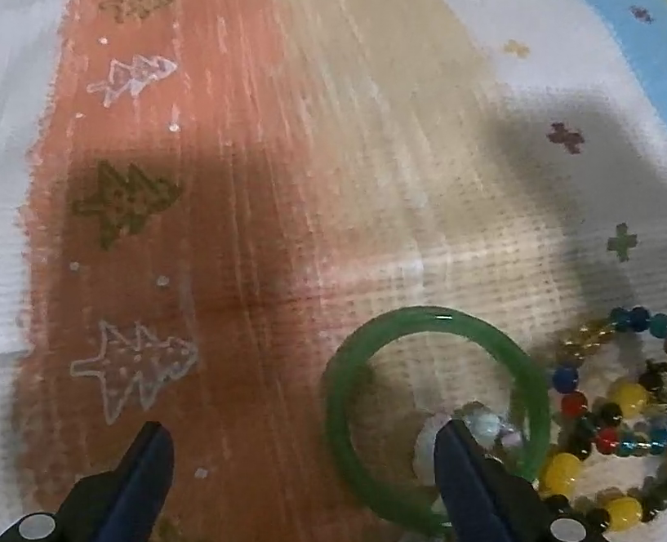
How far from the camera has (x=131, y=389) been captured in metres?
0.15

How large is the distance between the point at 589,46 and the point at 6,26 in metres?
0.34

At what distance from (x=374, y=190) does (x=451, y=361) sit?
0.07 m

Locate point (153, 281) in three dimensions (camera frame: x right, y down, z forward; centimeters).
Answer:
(-6.1, 0.3, 16.3)

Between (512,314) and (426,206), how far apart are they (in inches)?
1.99

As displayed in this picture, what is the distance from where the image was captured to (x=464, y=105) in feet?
0.69

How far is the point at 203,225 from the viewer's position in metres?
0.17

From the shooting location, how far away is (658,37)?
265 millimetres

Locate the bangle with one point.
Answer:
[344,384]

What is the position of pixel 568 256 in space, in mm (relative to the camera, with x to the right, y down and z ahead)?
(92, -7, 181)

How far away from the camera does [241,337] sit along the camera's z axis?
0.518ft

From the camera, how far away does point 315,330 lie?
0.529ft

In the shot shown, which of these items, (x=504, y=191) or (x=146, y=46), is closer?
(x=504, y=191)

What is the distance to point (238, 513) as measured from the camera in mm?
133

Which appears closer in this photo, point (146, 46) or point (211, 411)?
point (211, 411)

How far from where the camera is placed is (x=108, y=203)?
0.17 metres

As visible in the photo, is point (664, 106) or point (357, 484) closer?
point (357, 484)

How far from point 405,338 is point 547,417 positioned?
57 mm
